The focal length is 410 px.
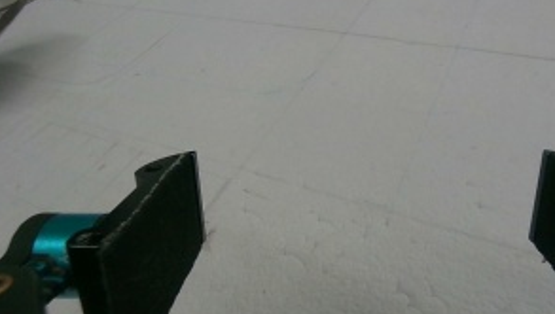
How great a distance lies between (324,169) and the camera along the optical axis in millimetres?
190

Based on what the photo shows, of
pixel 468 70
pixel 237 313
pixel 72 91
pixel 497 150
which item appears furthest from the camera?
pixel 72 91

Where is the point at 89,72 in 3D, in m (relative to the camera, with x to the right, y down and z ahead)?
(-0.128, -0.058, 0.300)

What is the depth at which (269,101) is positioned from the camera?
0.234 metres

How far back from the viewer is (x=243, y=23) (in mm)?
304

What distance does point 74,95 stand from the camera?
28.2 cm

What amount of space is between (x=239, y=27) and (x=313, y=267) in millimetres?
202

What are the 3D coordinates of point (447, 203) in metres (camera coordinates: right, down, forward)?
(0.070, 0.019, 0.162)

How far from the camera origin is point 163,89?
265mm

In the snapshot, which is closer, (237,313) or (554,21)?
(237,313)

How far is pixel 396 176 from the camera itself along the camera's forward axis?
17.7 centimetres

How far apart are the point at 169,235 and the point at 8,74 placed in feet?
0.996

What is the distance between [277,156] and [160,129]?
7.5 centimetres

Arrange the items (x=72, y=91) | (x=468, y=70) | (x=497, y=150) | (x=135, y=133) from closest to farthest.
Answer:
(x=497, y=150), (x=468, y=70), (x=135, y=133), (x=72, y=91)

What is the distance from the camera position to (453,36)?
0.783 ft

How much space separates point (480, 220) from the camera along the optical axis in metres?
0.153

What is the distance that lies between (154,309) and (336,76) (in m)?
0.183

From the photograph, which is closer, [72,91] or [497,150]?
[497,150]

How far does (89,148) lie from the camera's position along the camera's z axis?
0.784 feet

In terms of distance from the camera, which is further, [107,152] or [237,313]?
[107,152]

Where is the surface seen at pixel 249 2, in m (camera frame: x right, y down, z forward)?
(-0.021, -0.121, 0.325)

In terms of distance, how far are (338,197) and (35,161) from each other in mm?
172

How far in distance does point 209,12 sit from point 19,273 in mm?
294
